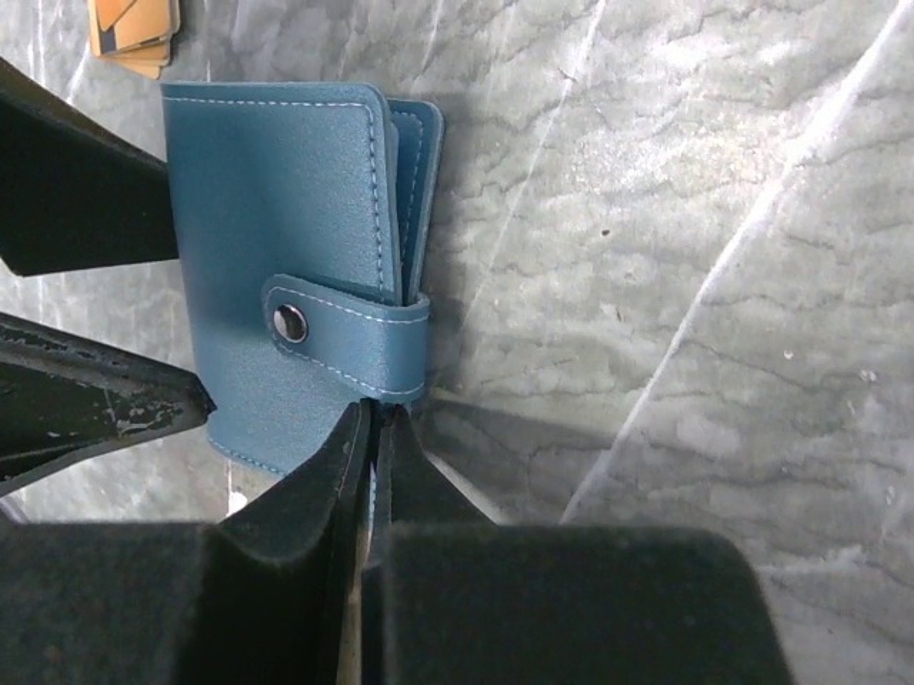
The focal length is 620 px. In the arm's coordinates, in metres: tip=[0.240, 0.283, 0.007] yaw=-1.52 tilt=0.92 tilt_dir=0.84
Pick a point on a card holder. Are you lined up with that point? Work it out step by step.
Card holder: at (303, 160)
Going straight down, the gripper lands at: (403, 408)
Gap right in the picture: about -0.008 m
Gap up in the picture: about 0.059 m
Picture right, in the arm's axes = (cos(yaw), sin(yaw)) = (cos(-1.52), sin(-1.52)) = (0.051, -0.999)
Picture up, in the arm's axes = (-sin(yaw), cos(yaw)) = (0.999, 0.051)
Move = gap right * picture right + gap up * picture up = -0.008 * (0.051, -0.999) + 0.059 * (0.999, 0.051) = (0.059, 0.011) m
Goal = tip + move = (0.240, 0.283) + (0.059, 0.011) = (0.299, 0.294) m
Length of the move = sqrt(0.059^2 + 0.011^2) = 0.060 m
Lined up (within 0.02 m)? 0.060 >= 0.02, so no
